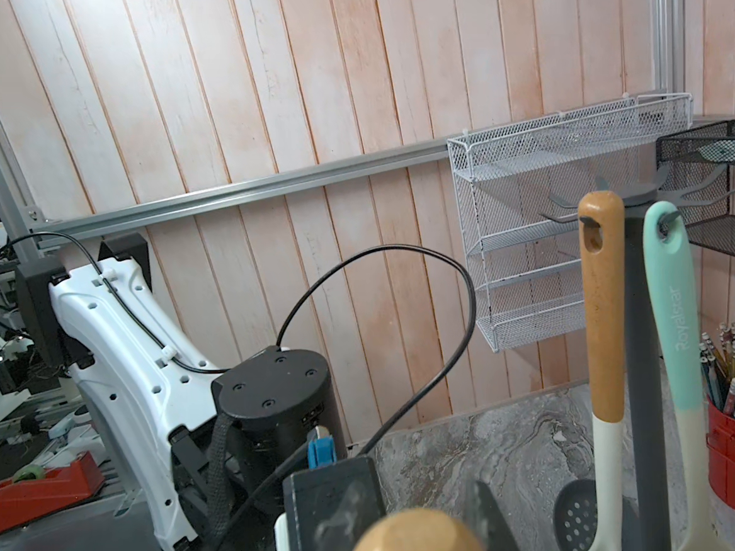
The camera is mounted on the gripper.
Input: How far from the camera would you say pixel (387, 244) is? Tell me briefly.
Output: Pixel (387, 244) lies at roughly 74.1 centimeters from the camera.
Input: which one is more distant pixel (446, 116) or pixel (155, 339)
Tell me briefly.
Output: Of pixel (446, 116) and pixel (155, 339), the more distant from the viewpoint is pixel (446, 116).
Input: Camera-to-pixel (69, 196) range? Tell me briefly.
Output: Pixel (69, 196) lies at roughly 70.9 centimeters from the camera.
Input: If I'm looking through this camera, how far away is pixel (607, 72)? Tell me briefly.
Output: The distance between the lens and pixel (607, 72) is 66.1 centimeters.
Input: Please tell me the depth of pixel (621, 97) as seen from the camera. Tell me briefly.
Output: Pixel (621, 97) sits 66.0 centimeters from the camera.
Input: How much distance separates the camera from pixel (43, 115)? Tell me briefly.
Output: Along the camera's viewing axis, pixel (43, 115) is 67.6 centimeters out.
